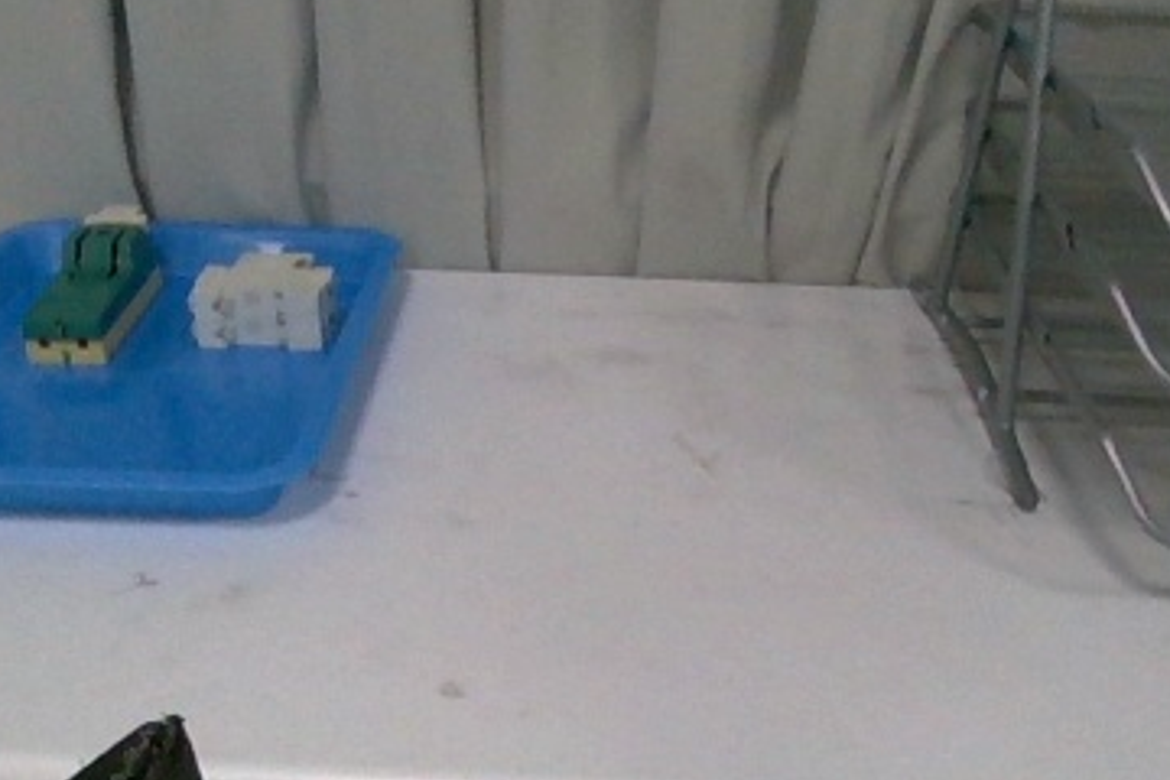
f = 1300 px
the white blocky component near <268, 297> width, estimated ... 5.3 centimetres
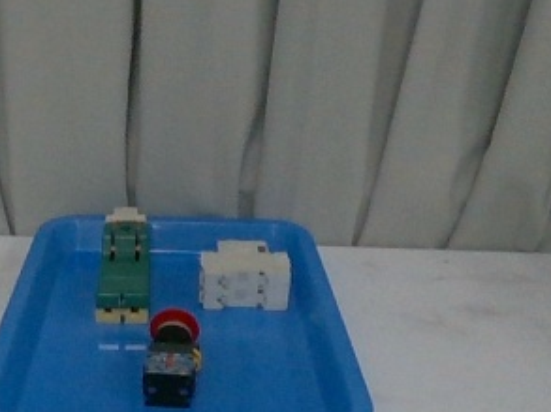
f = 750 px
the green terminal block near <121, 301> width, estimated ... 4.2 centimetres
